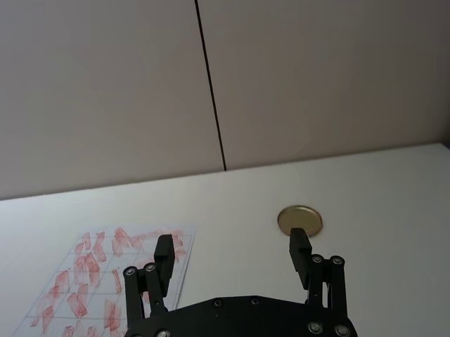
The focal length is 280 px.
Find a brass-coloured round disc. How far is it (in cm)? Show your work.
Location: (294, 217)
Edge pixels: (278, 221), (321, 221)
Span in pixels = 321 − 278 = 43 px
True span ≈ 6.3 cm
Depth = focal length × true span ÷ span in pixels = 280 × 6.3 ÷ 43 = 41.0 cm
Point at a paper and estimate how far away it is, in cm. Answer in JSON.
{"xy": [80, 303], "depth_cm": 35.6}
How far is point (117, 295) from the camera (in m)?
0.36
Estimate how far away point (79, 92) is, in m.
0.48
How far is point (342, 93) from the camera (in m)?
0.49
